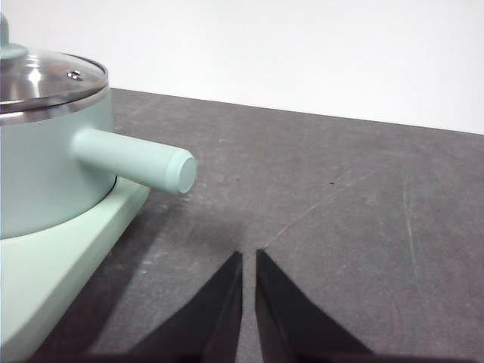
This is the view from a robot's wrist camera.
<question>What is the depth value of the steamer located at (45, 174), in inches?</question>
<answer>9.0 inches</answer>
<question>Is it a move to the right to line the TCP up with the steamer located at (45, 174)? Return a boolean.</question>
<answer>False</answer>
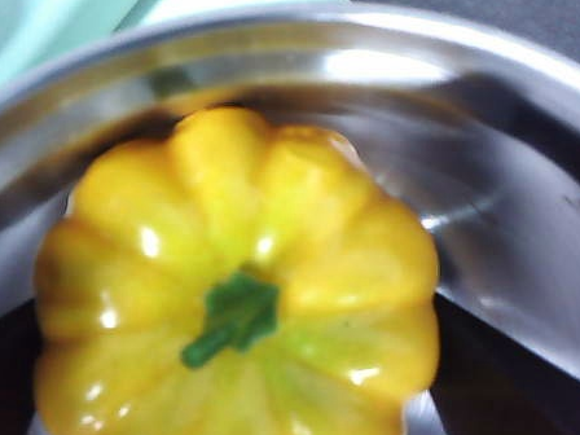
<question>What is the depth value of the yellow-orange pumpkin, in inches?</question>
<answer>3.5 inches</answer>
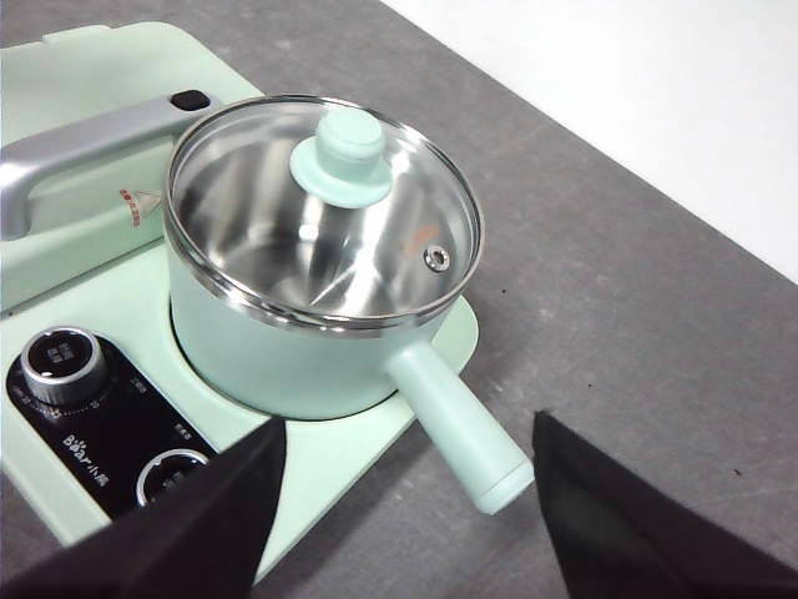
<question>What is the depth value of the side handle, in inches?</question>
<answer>9.9 inches</answer>
